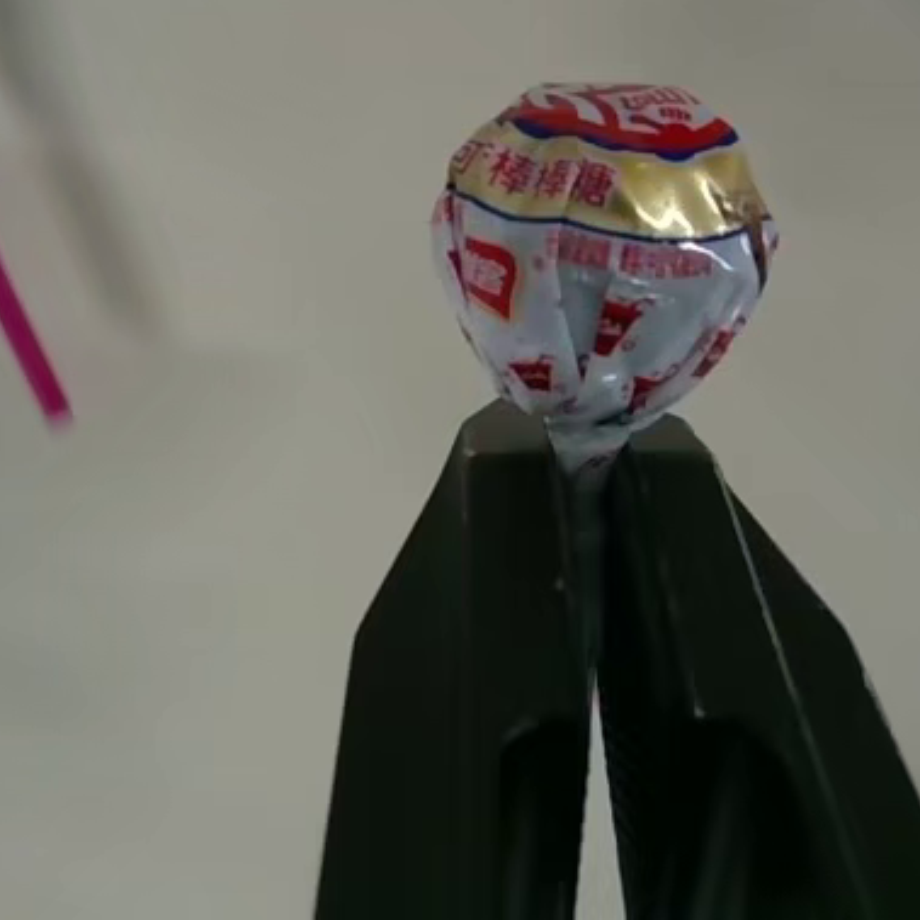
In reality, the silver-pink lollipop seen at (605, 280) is 2.8 cm wide.
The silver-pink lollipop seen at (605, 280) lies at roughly 7.4 cm from the camera.
